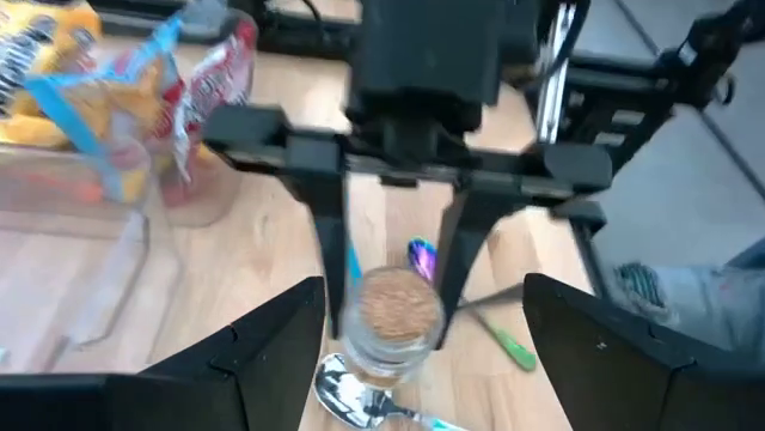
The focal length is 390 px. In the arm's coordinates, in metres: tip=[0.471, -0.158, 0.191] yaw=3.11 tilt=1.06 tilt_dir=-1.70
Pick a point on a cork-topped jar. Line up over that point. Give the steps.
Cork-topped jar: pixel (395, 311)
Spot straight below the gripper: (391, 350)
Gap right in the image: about 0.001 m
Gap up in the image: about 0.012 m
Image right, in the arm's axes = (cos(yaw), sin(yaw)) = (cos(3.11), sin(3.11)) = (-1.000, 0.032)
Image up, in the arm's axes = (-sin(yaw), cos(yaw)) = (-0.032, -1.000)
Move = gap right * image right + gap up * image up = 0.001 * (-1.000, 0.032) + 0.012 * (-0.032, -1.000) = (-0.001, -0.012) m
New position = tip + move = (0.471, -0.158) + (-0.001, -0.012) = (0.470, -0.170) m
Distance to move = sqrt((-0.001)^2 + (-0.012)^2) = 0.012 m
Lined up already (within 0.02 m)? 0.012 < 0.02, so yes
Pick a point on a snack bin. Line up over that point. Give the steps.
Snack bin: pixel (91, 261)
Spot straight below the gripper: (391, 350)
Gap right in the image: about -0.206 m
Gap up in the image: about 0.108 m
Image right, in the arm's axes = (cos(yaw), sin(yaw)) = (cos(3.11), sin(3.11)) = (-1.000, 0.032)
Image up, in the arm's axes = (-sin(yaw), cos(yaw)) = (-0.032, -1.000)
Move = gap right * image right + gap up * image up = -0.206 * (-1.000, 0.032) + 0.108 * (-0.032, -1.000) = (0.203, -0.115) m
New position = tip + move = (0.471, -0.158) + (0.203, -0.115) = (0.674, -0.273) m
Distance to move = sqrt(0.203^2 + (-0.115)^2) = 0.233 m
Lined up already (within 0.02 m)? 0.233 >= 0.02, so no
